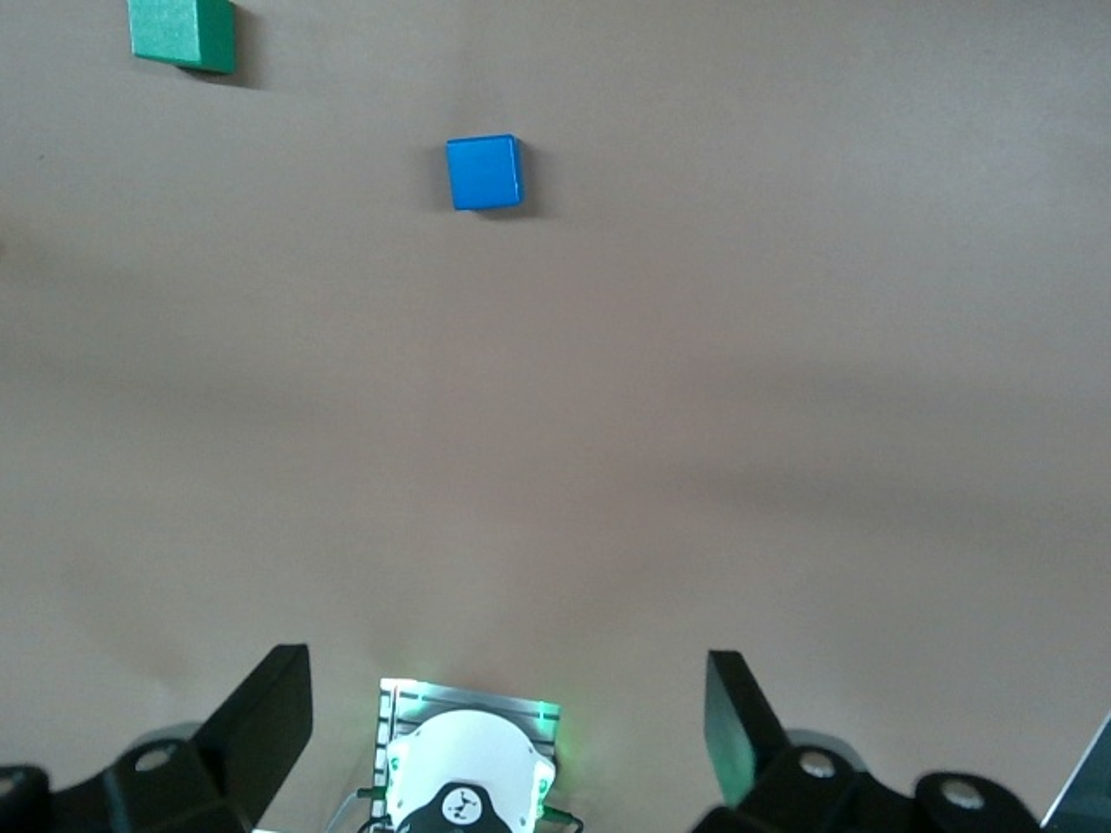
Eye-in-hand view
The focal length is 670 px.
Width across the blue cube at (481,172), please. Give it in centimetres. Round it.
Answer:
6 centimetres
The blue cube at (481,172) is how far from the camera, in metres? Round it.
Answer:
0.50 metres
